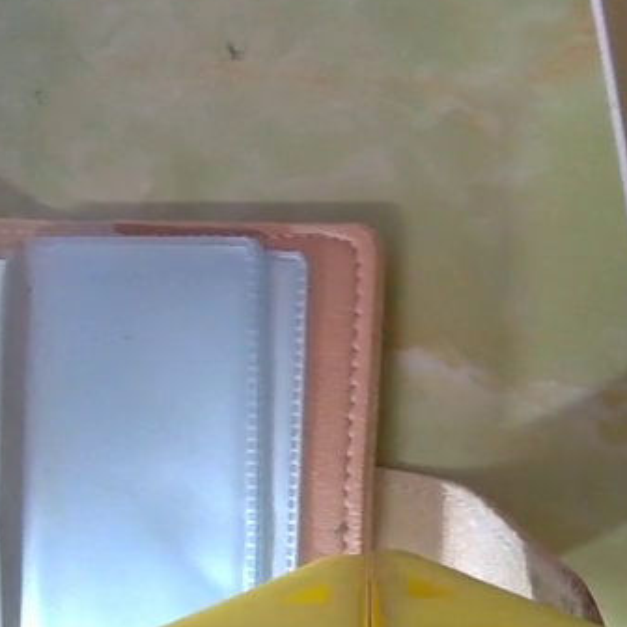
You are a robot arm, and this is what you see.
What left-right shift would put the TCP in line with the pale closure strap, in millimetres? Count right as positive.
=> +17
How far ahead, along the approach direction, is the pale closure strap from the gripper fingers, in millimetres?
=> 24
